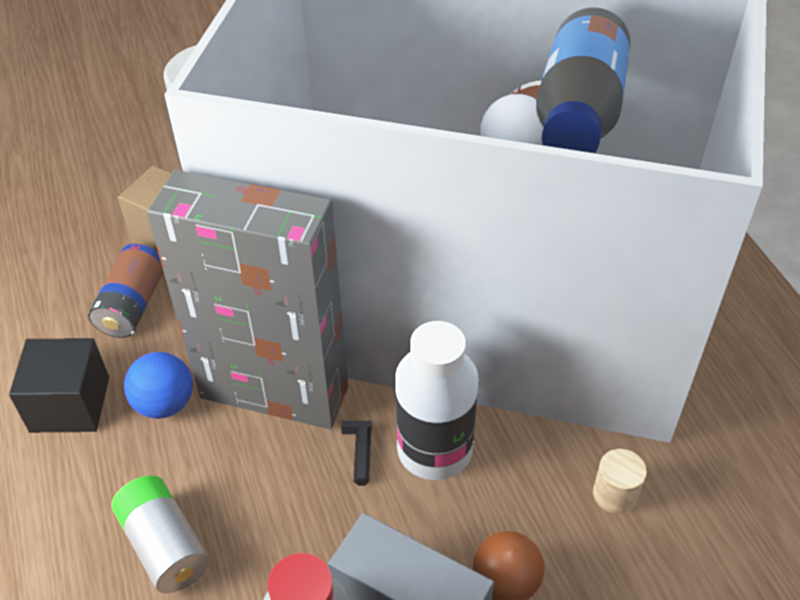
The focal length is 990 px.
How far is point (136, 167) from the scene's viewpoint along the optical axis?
2.639 feet

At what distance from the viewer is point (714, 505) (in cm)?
59.7

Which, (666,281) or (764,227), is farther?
(764,227)

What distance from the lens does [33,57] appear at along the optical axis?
0.905 metres

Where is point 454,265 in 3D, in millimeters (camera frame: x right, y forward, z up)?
(31, 553, 19)

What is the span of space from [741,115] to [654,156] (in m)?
0.168

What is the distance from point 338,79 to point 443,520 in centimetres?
33.1

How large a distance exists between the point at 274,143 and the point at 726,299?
362 mm

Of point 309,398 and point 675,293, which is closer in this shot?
point 675,293

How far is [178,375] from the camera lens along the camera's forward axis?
24.48 inches

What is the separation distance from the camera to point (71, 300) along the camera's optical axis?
71.1 cm

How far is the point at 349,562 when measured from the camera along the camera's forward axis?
519 mm

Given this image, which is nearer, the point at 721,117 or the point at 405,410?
the point at 405,410

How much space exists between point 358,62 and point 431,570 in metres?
0.370

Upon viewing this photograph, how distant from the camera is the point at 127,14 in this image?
0.949 m

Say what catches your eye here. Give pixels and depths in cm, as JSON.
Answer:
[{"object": "battery", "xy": [126, 291], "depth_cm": 67.5}, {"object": "block", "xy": [60, 385], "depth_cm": 60.8}]

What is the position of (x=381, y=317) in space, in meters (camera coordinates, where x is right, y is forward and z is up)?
(-0.011, 0.605, -0.011)

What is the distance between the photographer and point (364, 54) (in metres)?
0.703
